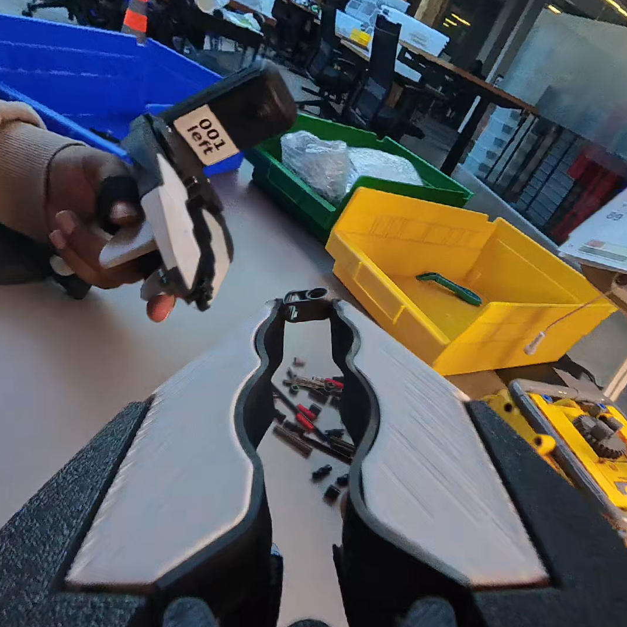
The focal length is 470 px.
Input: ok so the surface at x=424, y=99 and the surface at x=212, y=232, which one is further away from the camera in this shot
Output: The surface at x=424, y=99.
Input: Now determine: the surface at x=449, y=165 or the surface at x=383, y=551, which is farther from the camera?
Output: The surface at x=449, y=165.
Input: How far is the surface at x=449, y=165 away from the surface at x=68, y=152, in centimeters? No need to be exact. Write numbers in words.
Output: Three hundred fifty-nine centimetres.
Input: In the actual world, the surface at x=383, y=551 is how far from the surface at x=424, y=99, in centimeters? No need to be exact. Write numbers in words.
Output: Four hundred fifty-seven centimetres.
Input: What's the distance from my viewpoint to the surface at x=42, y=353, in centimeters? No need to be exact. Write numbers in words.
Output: Thirty centimetres.
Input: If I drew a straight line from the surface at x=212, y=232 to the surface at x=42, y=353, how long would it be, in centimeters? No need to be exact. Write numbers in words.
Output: Fourteen centimetres.
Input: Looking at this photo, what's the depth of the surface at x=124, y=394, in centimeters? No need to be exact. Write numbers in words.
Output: Thirty centimetres.
